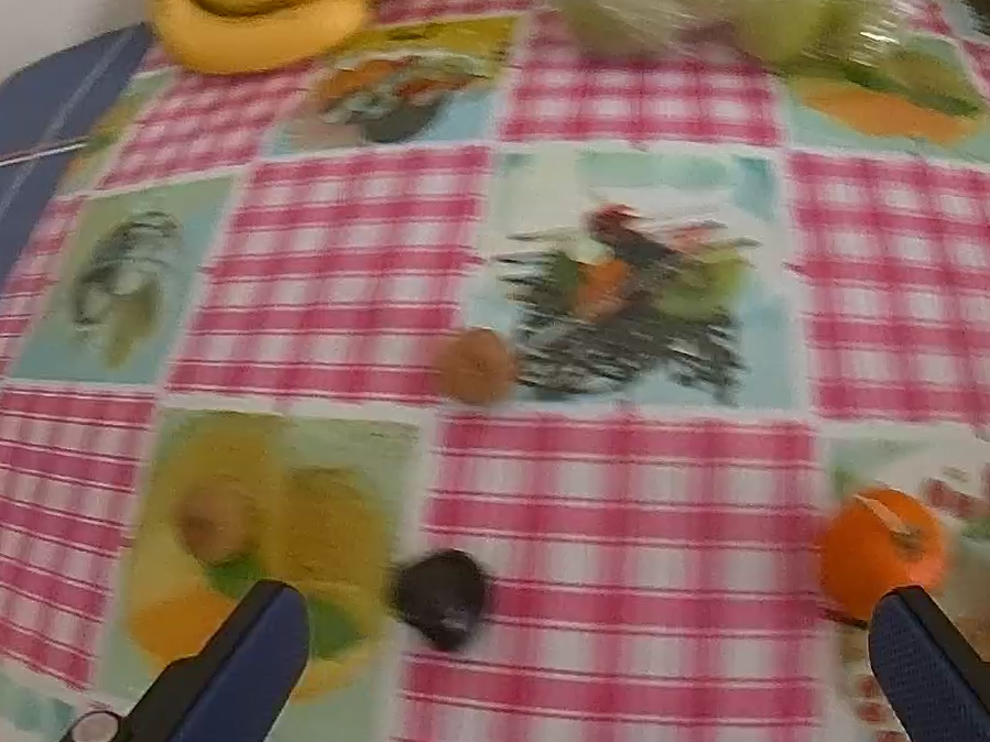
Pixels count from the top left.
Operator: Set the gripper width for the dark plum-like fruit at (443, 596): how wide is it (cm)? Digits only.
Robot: 2.7
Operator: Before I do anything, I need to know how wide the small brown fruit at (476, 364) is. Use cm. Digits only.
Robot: 2.7
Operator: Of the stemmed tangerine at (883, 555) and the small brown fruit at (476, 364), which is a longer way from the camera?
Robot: small brown fruit
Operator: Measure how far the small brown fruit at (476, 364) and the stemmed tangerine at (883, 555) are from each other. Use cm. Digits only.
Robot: 13.0
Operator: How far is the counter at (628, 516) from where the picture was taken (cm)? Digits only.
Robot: 20.0
